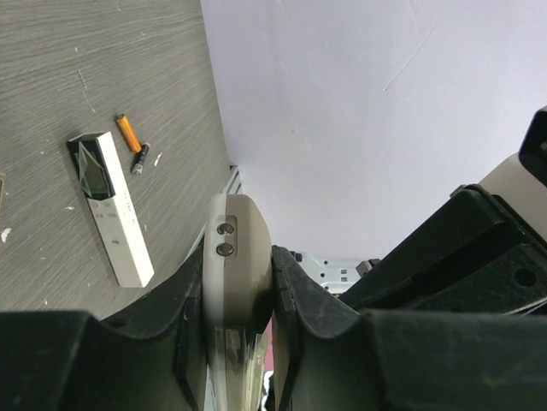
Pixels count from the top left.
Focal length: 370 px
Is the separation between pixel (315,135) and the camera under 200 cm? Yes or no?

yes

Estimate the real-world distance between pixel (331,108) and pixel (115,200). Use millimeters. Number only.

497

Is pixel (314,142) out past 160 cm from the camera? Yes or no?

no

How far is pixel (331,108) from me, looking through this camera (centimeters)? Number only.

70.5

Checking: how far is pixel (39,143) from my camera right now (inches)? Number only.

10.3

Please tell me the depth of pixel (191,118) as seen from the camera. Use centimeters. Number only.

56.4

